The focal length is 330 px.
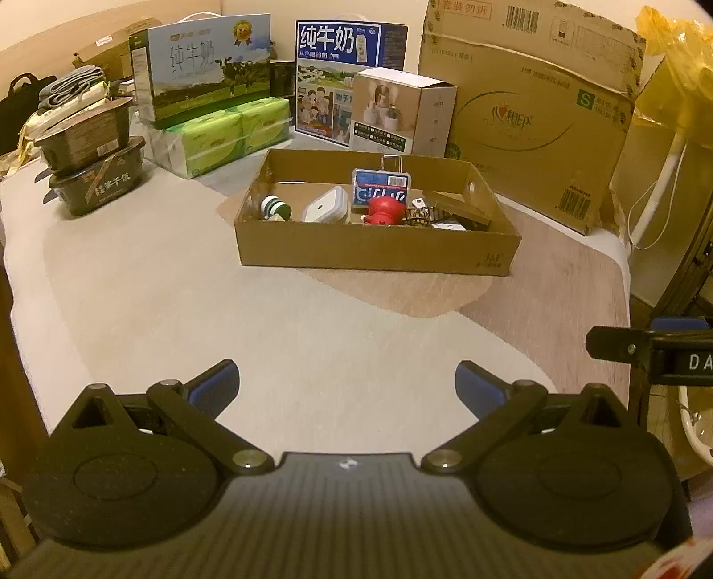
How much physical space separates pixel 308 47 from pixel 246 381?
0.643 metres

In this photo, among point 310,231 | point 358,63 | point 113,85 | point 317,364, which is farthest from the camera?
point 113,85

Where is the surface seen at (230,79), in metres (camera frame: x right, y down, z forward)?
(-0.230, -0.397, 0.532)

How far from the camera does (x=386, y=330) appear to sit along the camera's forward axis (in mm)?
324

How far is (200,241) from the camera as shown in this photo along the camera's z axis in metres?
0.404

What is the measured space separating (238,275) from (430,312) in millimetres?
217

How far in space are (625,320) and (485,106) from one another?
41.4cm

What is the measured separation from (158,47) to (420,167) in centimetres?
49.5

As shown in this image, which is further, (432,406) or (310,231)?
(310,231)

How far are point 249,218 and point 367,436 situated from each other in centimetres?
27.5

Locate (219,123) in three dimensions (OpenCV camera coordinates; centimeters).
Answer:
(-22.8, -28.4, 51.4)

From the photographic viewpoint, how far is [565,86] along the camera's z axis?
0.370 m

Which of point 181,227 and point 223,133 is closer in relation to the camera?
point 181,227

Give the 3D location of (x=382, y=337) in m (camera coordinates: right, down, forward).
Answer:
(0.034, 0.054, 0.317)

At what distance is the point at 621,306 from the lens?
14.30 inches

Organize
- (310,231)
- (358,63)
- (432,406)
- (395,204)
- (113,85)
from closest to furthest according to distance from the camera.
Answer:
(432,406), (310,231), (395,204), (358,63), (113,85)

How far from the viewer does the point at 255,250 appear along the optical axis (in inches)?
14.18

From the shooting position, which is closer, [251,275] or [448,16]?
[251,275]

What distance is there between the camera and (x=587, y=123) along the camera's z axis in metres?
0.382

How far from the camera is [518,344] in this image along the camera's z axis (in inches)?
12.52

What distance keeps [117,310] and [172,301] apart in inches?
2.82

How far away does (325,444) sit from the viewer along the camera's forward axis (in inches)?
9.33

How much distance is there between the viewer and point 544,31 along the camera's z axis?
1.115 ft
